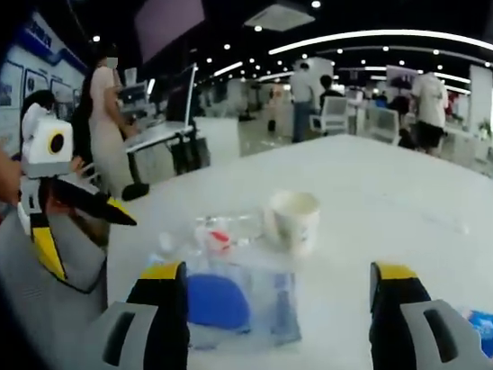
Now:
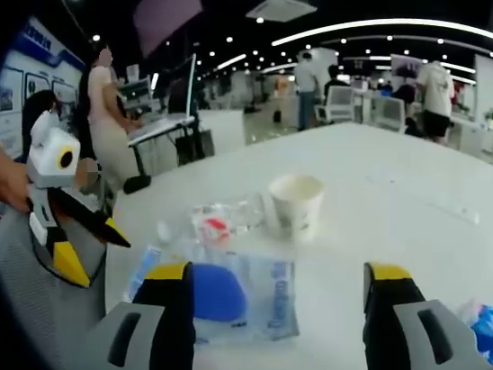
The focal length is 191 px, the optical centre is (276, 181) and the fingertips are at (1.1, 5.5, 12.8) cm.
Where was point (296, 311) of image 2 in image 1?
[298, 318]
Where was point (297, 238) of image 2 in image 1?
[296, 250]
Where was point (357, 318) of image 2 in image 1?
[356, 324]
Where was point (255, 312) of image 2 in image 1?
[258, 320]
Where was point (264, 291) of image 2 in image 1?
[267, 300]
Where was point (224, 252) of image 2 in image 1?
[227, 263]
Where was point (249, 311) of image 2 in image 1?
[253, 319]
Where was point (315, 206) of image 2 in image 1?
[313, 221]
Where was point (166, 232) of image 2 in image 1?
[168, 242]
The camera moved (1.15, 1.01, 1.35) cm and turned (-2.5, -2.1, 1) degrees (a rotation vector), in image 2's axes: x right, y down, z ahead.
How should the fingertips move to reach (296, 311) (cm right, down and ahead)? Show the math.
Same point in image 1: (298, 318)
Lens distortion: large, but it mostly cancels out here
Without the rotation = (298, 318) rotated by (2.5, 2.1, -1) degrees = (307, 306)
Parallax in x = 307 - 296 = 11 px
Pixels from centre = 307 - 276 = 31 px
Depth = (focal length × move right - pixels from centre × move ahead) / parallax = (191 × 1.15 - 31 × 1.35) / 11 = (219.65 - 41.85) / 11 = 177.8 / 11 = 16.2 cm
Right of the camera ≈ 2.1 cm
Down from the camera ≈ 13.2 cm
From the fingertips = (right, down, depth) - fingertips = (2.1, 13.2, 16.2) - (1.1, 5.5, 12.8) = (1.0, 7.7, 3.4) cm
Between the fingers? no
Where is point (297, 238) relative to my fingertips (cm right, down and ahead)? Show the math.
Same point in image 1: (296, 250)
Lens distortion: small
Without the rotation = (296, 250) rotated by (2.5, 2.1, -1) degrees = (304, 241)
Parallax in x = 304 - 297 = 7 px, too small to triangulate
Depth ≈ 25.8 cm
Right of the camera ≈ 2.9 cm
Down from the camera ≈ 7.9 cm
From the fingertips = (right, down, depth) - fingertips = (2.9, 7.9, 25.8) - (1.1, 5.5, 12.8) = (1.8, 2.4, 13.0) cm
Between the fingers? no
